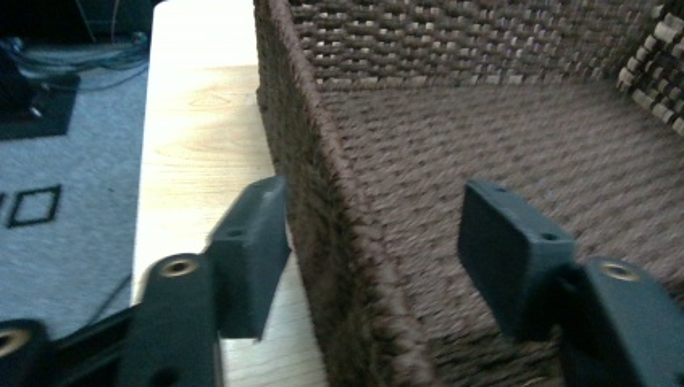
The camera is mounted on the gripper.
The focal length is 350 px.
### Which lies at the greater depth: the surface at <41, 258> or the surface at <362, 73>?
the surface at <41, 258>

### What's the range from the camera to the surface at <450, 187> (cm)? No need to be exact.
25 centimeters

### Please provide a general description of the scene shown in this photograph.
A brown woven basket rests on a light wooden surface, with dark gripper fingers positioned on either side of one of its walls. To the left, a grey-blue floor is visible, with cables and dark objects upon it.

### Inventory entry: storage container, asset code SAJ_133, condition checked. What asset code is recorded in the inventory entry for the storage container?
SAJ_133

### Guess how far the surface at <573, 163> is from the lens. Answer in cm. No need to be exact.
28 centimeters

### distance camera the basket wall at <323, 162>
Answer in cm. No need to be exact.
11 centimeters

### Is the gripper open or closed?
Open

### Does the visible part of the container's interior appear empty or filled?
Empty

